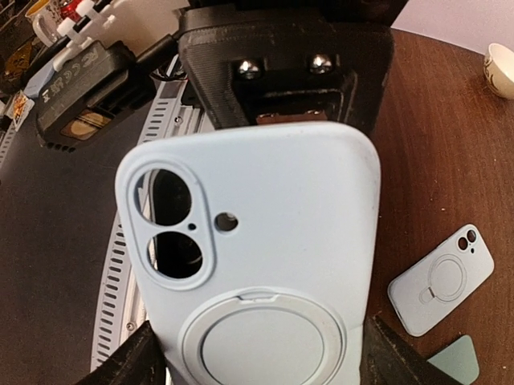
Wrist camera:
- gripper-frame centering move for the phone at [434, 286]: 19.5 cm to the right / 11.5 cm down.
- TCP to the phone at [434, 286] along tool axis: 12.6 cm.
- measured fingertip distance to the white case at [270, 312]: 2.2 cm.
